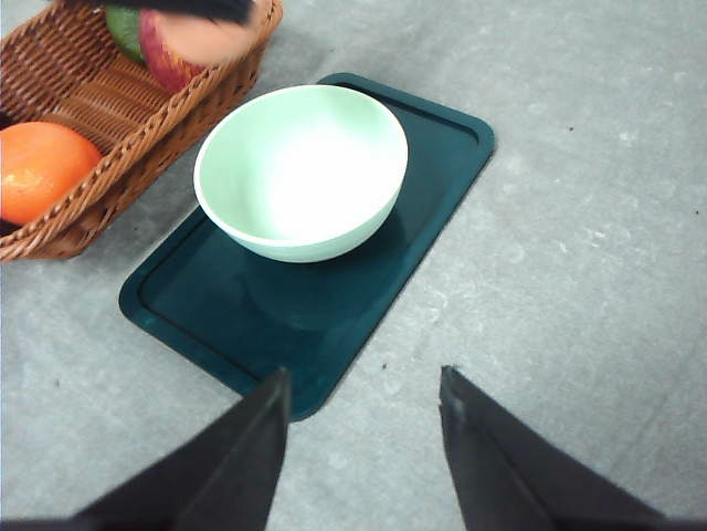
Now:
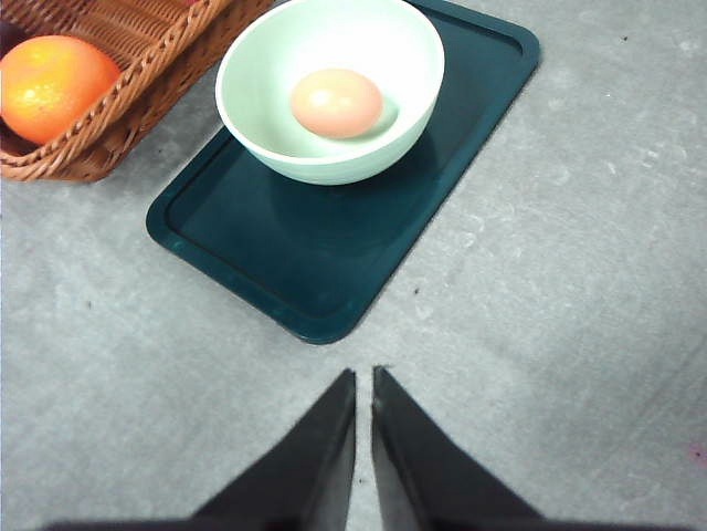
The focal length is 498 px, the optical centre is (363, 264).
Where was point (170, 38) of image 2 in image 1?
[150, 126]
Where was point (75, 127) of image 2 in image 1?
[54, 210]
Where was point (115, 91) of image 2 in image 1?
[94, 175]
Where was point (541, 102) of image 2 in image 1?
[497, 186]
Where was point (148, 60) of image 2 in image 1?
[128, 146]
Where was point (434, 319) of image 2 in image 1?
[402, 394]
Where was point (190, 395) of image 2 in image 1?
hidden
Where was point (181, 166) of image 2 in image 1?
[156, 243]
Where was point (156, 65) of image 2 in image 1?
[135, 151]
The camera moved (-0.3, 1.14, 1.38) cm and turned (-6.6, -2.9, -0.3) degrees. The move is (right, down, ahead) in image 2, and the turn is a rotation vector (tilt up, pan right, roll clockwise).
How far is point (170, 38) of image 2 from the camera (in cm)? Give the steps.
In image 1: (150, 126)
Lens distortion: small
Corrected for the turn = (150, 126) rotated by (6.6, 2.9, 0.3) degrees = (172, 64)
Shift in y = 64 - 38 = 26 px
Pixels from centre = 64 - 264 = -200 px
Depth = (focal length · move down - pixels from centre · move ahead) / shift = (498 · 1.14 - (-200) · 1.38) / 26 = (567.72 - (-276)) / 26 = 843.72 / 26 = 32.5 cm
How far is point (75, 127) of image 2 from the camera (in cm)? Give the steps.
In image 1: (54, 210)
Lens distortion: small
Corrected for the turn = (54, 210) rotated by (6.6, 2.9, 0.3) degrees = (83, 152)
Shift in y = 152 - 127 = 25 px
Pixels from centre = 152 - 264 = -112 px
Depth = (focal length · move down - pixels from centre · move ahead) / shift = (498 · 1.14 - (-112) · 1.38) / 25 = (567.72 - (-154.56)) / 25 = 722.28 / 25 = 28.9 cm
